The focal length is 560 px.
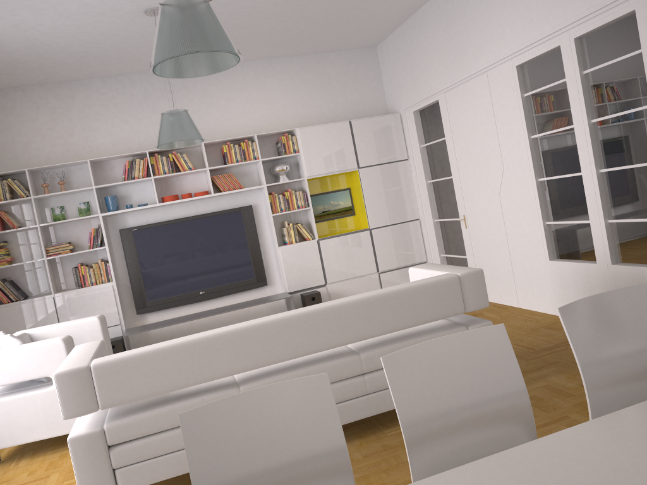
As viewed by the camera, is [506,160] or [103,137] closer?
[506,160]

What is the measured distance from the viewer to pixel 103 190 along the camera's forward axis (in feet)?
22.5

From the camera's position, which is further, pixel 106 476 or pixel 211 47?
pixel 106 476

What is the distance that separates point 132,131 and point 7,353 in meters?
3.63

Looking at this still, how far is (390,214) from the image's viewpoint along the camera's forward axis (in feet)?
24.9

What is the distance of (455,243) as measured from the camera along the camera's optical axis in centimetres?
768

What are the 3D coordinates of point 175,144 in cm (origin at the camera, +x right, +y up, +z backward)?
(-143, 83, -542)

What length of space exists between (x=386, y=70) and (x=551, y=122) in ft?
10.9

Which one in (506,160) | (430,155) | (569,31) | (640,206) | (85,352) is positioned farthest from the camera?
(430,155)

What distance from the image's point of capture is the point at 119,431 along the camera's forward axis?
303cm

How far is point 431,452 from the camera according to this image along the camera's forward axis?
182 cm

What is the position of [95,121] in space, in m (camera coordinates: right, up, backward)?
(-2.81, 1.35, -6.92)

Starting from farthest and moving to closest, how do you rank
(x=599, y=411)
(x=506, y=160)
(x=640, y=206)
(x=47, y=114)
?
(x=47, y=114)
(x=506, y=160)
(x=640, y=206)
(x=599, y=411)

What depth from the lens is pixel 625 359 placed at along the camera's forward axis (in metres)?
2.06

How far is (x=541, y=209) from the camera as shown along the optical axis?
5.25 meters

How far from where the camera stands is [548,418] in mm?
3230

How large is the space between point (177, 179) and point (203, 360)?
4.35 meters

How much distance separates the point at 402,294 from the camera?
11.4 ft

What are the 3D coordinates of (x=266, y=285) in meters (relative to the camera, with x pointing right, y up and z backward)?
(-0.74, -0.71, -7.33)

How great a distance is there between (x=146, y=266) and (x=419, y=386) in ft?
18.5

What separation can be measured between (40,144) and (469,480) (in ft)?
22.2

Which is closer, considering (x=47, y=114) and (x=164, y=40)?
(x=164, y=40)

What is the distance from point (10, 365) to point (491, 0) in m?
5.17
